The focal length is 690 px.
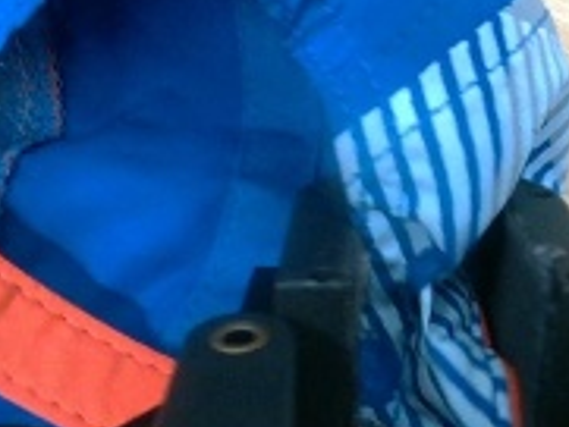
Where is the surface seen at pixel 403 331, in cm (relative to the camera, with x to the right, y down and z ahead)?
(1.5, 1.5, 8.3)

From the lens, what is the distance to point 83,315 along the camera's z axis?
91 mm

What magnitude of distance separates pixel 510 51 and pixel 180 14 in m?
0.049

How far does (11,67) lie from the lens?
100 millimetres

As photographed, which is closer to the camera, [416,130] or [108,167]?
[416,130]

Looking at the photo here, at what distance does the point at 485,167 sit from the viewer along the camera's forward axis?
8.0 cm

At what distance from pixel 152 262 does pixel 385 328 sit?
0.035 metres

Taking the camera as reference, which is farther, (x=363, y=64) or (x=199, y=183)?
(x=199, y=183)

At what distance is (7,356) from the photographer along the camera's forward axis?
0.293ft

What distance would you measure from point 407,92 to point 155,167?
41 millimetres

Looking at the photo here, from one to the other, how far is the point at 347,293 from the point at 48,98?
0.191ft

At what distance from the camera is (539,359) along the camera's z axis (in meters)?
0.072

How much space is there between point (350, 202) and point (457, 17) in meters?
0.026

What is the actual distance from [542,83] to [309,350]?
0.146 ft

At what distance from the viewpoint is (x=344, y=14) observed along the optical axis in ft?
0.263

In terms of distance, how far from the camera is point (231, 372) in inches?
2.53

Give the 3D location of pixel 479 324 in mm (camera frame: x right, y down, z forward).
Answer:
(26, 15, 87)

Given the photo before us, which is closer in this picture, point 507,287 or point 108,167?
point 507,287

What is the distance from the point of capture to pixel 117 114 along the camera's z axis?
0.105 meters

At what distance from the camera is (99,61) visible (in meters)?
0.105

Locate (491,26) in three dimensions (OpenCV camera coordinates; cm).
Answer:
(2.5, -2.3, 8.0)
